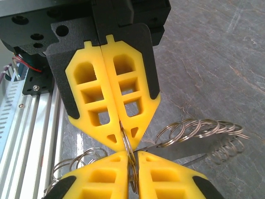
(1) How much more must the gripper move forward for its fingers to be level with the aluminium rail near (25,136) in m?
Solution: 0.184
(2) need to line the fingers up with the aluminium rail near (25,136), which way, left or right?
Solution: left
